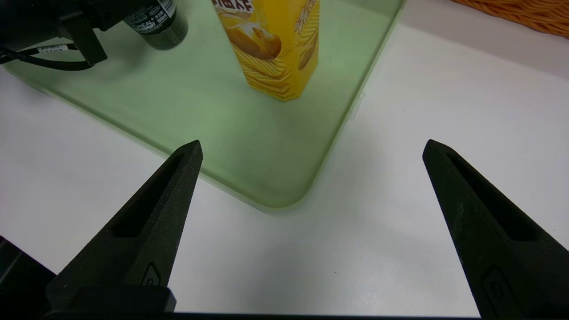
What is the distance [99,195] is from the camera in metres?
0.279

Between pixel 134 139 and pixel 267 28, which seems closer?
pixel 267 28

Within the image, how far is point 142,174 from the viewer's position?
0.280m

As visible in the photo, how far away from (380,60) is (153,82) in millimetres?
232

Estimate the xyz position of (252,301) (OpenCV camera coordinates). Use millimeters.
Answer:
(-29, 117, 241)

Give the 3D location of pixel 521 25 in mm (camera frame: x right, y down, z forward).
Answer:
(225, -131, 275)

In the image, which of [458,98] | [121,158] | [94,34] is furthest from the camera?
[121,158]

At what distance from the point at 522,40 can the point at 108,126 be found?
0.416 m

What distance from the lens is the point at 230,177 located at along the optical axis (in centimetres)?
26.8

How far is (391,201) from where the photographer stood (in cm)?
24.9

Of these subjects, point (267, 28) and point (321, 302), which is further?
point (321, 302)

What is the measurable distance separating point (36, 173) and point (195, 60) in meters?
0.199

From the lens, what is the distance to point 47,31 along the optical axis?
0.219m

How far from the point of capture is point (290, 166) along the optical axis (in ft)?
0.867

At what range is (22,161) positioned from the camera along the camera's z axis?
0.974 ft

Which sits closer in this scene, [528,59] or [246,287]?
[246,287]

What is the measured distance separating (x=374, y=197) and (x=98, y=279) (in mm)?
223

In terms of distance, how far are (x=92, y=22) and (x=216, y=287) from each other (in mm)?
236

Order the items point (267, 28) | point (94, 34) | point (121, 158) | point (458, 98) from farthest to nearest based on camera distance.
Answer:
point (121, 158)
point (458, 98)
point (94, 34)
point (267, 28)

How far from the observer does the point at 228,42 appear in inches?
11.88

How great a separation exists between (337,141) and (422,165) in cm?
7.8

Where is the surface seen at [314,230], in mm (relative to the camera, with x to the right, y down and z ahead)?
(23, 59, 250)

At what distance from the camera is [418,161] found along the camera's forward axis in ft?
0.836
